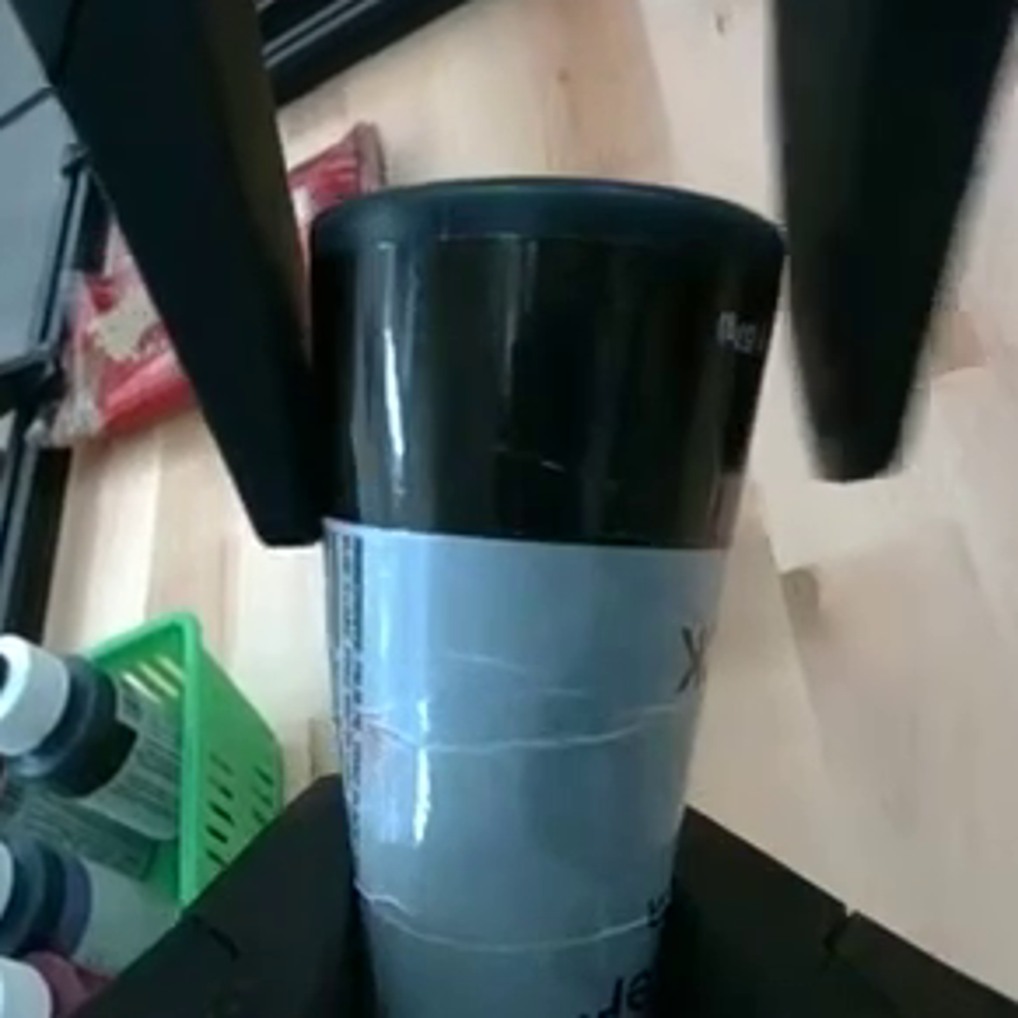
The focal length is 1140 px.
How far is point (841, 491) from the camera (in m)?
0.291
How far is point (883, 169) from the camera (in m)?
0.073
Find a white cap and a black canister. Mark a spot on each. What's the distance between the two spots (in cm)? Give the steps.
White cap: at (15, 722), depth ≈ 27.5 cm
Black canister: at (536, 309), depth ≈ 6.7 cm
Offset in the image plane ≈ 10.7 cm
Depth offset = 27.5 - 6.7 = 20.8 cm
Total distance = sqrt(offset in the image plane^2 + depth offset^2) = sqrt(10.7^2 + 20.8^2) = 23.4 cm
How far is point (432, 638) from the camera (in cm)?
7.2
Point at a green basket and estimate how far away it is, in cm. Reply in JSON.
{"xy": [155, 659], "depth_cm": 32.6}
